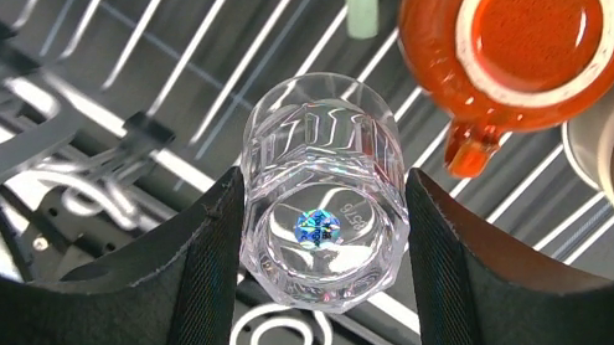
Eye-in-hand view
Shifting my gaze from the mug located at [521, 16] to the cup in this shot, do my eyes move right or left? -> Left
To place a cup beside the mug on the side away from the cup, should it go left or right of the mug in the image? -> Right
